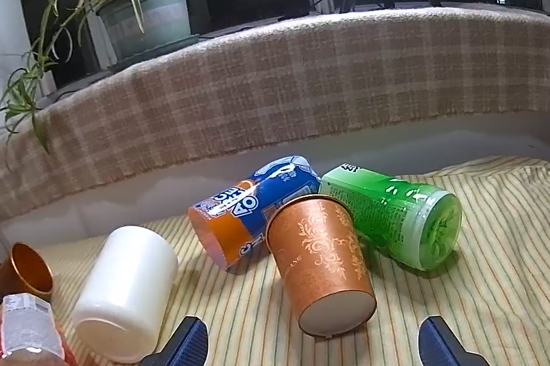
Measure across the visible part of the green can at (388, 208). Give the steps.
Actual size ≈ 5.8 cm
Opposite edges: (378, 248), (397, 178)
Size in the image = √((397 − 378)² + (248 − 178)²) = 73 px
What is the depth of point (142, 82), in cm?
31.9
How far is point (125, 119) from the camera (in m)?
0.34
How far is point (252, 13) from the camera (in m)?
0.92
